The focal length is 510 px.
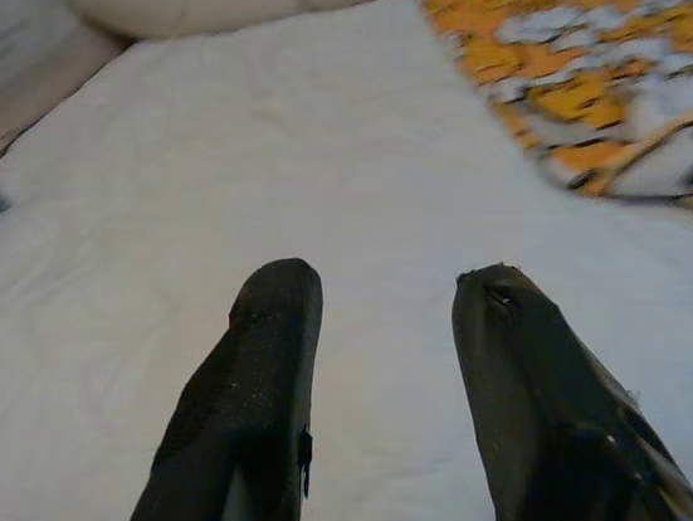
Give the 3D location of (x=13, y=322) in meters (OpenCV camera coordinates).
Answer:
(-0.305, 0.057, 0.470)

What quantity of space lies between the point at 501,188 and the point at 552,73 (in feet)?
0.801

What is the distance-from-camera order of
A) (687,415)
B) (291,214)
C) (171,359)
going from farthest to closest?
(291,214)
(171,359)
(687,415)

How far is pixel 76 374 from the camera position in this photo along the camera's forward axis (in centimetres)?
40.9

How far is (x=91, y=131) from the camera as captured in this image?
0.817 m

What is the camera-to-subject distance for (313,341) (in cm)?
8.3

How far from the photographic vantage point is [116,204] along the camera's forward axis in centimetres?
61.5

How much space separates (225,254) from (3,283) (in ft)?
0.767

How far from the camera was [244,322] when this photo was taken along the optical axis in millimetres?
77

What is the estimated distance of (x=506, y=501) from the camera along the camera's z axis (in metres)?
0.075

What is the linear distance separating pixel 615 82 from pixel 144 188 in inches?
22.75

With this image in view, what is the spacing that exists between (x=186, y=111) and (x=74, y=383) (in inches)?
20.92

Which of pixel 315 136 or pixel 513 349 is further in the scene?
pixel 315 136

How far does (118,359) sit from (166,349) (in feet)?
0.129

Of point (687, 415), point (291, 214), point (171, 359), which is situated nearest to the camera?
point (687, 415)

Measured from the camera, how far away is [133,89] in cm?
93.3

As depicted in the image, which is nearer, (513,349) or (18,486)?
(513,349)

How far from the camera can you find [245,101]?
809mm

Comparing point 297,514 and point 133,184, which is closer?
point 297,514

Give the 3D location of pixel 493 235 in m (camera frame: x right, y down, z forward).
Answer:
(0.131, -0.021, 0.458)

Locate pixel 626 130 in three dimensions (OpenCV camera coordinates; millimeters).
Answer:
(278, -129, 505)

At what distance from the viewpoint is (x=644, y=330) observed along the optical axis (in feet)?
1.177

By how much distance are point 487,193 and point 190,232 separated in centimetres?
30.9
